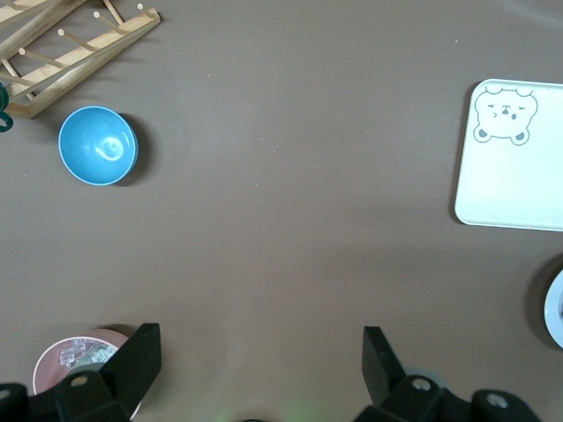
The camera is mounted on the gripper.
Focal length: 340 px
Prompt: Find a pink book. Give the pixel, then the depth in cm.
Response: I don't see the pink book anywhere in the frame.

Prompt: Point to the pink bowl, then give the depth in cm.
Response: column 61, row 360, 66 cm

